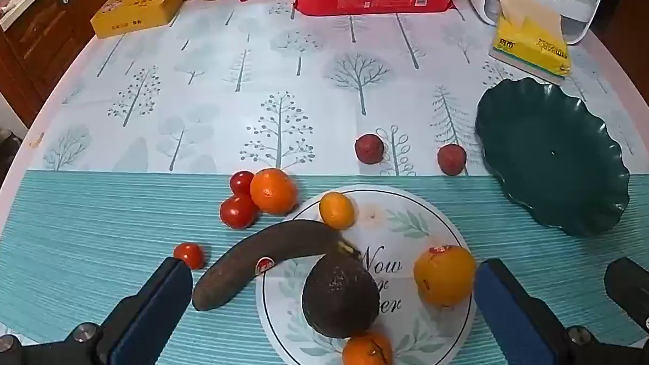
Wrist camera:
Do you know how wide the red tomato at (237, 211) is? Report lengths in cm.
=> around 3.4 cm
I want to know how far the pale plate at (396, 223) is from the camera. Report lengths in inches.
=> around 12.6 in
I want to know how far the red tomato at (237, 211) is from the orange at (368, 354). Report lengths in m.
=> around 0.170 m
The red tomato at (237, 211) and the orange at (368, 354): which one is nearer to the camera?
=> the orange
